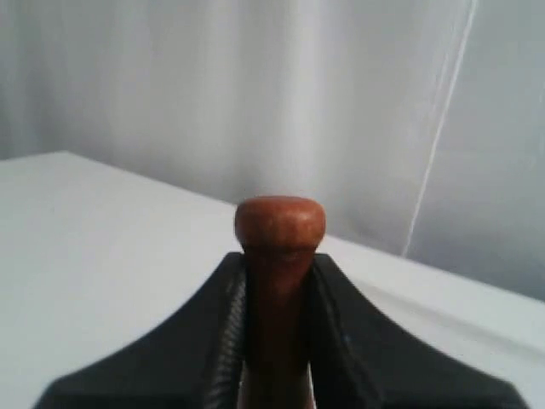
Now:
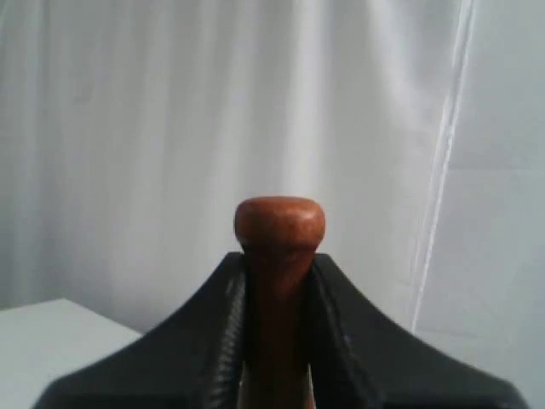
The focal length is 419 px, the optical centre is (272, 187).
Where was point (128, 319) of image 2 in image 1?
[131, 163]
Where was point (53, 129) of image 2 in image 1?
out of view
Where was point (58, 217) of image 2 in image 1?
[41, 59]
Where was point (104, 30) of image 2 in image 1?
out of view
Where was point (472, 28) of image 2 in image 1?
out of view
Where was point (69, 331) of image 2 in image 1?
[71, 171]
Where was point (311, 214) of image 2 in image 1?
moved
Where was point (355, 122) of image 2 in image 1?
out of view
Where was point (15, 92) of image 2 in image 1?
out of view
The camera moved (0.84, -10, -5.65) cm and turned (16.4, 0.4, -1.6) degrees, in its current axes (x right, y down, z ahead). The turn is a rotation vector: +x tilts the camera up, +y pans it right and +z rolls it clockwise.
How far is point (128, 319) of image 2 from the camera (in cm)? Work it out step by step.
In image 1: (131, 163)
Lens distortion: small
With the camera's turn undone = (131, 163) rotated by (-16.4, -0.4, 1.6) degrees = (123, 281)
Disparity in y = 281 - 319 = -38 px
Pixels from centre = 281 - 187 = 94 px
Depth = (focal length * move down - pixels from centre * move ahead) / disparity = (419 * (-10) - 94 * (-5.65)) / (-38) = (-4190 - (-531.1)) / (-38) = -3658.9 / (-38) = 96.3 cm
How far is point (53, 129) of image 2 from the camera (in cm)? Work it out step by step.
In image 1: out of view, so can't triangulate
Depth ~ 108.9 cm
